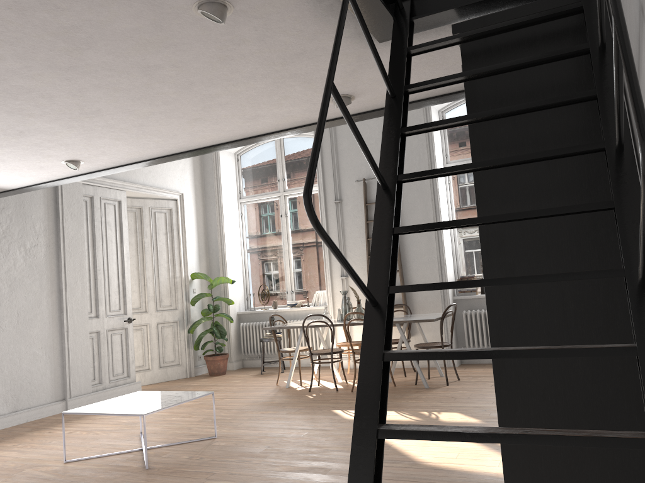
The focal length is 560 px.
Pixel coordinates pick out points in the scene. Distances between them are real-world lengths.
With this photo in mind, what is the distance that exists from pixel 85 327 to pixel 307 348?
2809 mm

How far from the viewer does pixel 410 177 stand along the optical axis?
2152mm

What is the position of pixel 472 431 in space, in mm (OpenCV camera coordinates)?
(427, 530, 1594)

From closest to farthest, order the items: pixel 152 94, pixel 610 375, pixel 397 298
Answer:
pixel 610 375 < pixel 152 94 < pixel 397 298

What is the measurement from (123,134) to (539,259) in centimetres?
312

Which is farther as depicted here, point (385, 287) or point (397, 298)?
point (397, 298)

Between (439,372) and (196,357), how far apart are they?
400 centimetres

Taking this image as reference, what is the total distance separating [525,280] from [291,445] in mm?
3121

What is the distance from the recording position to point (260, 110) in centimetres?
386

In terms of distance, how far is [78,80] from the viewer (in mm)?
3108

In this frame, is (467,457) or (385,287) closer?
(385,287)

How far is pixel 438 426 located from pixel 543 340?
93 centimetres

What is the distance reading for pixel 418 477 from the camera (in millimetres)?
3425

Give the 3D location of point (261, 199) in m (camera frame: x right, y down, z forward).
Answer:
(-1.06, -0.81, 9.66)

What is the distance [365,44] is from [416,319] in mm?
3985

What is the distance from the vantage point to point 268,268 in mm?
9572

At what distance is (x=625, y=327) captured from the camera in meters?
2.26

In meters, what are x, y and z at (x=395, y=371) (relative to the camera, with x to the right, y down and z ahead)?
(0.99, 1.72, 7.64)

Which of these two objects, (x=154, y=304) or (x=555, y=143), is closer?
(x=555, y=143)

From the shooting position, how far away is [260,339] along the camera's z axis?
8570 millimetres

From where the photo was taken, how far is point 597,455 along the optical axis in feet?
7.51

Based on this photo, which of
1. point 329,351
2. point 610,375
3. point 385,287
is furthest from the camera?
point 329,351

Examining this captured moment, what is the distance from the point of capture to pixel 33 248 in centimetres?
649
